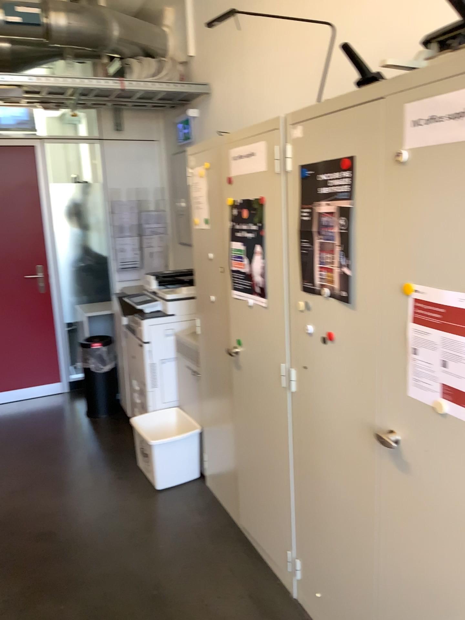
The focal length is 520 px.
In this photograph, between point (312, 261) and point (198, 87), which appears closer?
point (312, 261)

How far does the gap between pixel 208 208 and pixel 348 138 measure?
1193 millimetres

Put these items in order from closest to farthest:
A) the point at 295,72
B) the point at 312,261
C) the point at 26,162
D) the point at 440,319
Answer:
the point at 440,319 → the point at 312,261 → the point at 295,72 → the point at 26,162

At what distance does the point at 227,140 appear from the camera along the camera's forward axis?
7.32ft

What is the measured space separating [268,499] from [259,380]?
0.53m

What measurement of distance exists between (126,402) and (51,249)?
4.75ft

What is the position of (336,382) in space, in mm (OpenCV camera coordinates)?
(343, 260, 1688)

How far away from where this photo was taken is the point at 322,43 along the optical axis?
2.40 meters

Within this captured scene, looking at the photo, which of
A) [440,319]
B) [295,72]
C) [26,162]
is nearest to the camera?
[440,319]

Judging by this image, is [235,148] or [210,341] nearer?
[235,148]

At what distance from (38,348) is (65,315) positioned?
367 millimetres

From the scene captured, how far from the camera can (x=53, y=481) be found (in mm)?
3082

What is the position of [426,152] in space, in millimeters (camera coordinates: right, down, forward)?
(457, -353, 1213)

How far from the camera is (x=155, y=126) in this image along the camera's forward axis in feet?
15.0

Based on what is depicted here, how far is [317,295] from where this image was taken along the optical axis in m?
1.74

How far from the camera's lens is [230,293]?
2.42 m

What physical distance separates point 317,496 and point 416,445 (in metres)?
0.65

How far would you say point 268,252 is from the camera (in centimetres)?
201

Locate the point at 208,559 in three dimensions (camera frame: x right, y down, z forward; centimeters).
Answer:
(-11, 117, 236)

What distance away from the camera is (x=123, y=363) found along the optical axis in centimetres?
405

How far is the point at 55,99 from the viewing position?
3424 mm

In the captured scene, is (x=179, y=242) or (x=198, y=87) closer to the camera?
(x=198, y=87)

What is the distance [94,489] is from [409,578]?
2.03m
